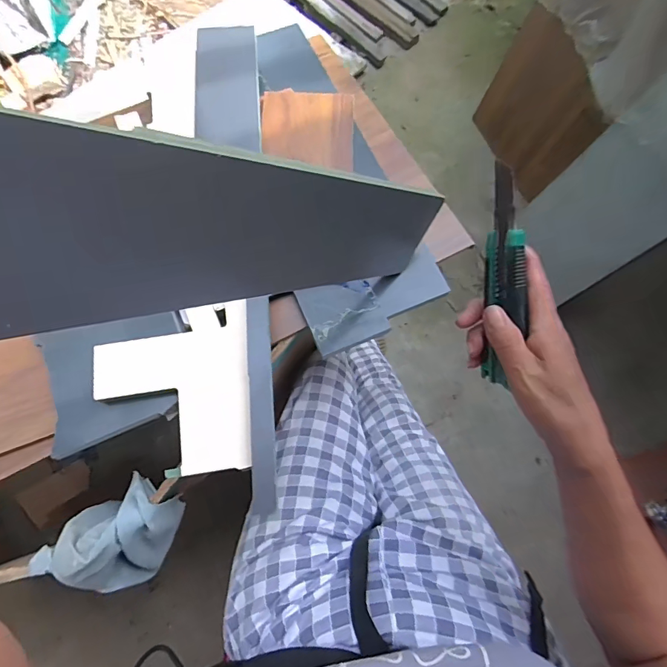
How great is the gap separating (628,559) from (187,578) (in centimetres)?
94.0

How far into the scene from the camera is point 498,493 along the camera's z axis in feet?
3.571

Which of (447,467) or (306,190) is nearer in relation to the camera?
(306,190)

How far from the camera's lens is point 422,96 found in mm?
1502

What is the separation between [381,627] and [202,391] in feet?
0.937

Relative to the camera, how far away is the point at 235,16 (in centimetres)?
162.8

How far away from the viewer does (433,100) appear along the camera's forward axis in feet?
4.911

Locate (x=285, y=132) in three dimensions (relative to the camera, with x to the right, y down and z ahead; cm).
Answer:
(-6.7, -28.0, 58.5)

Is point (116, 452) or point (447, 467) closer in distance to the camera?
point (447, 467)

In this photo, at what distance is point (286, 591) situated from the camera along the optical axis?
1.435ft

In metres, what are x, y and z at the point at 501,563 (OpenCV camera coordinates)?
(0.203, 0.280, 0.522)

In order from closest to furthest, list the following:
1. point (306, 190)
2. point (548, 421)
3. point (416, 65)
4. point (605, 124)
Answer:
point (548, 421) < point (306, 190) < point (605, 124) < point (416, 65)

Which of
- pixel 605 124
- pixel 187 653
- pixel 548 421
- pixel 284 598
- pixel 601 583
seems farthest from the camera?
pixel 605 124

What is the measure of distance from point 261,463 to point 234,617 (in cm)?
18.1

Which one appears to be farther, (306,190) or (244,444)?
(306,190)

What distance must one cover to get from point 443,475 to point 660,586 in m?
0.307

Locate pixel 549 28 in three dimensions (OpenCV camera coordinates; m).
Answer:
(0.580, -0.822, 1.157)

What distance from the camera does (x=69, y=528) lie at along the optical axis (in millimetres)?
487

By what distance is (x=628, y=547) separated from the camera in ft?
1.046

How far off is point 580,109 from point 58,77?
1.760 meters

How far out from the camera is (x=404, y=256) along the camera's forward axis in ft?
1.788

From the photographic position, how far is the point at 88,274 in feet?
1.913

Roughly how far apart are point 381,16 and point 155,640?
220.0cm
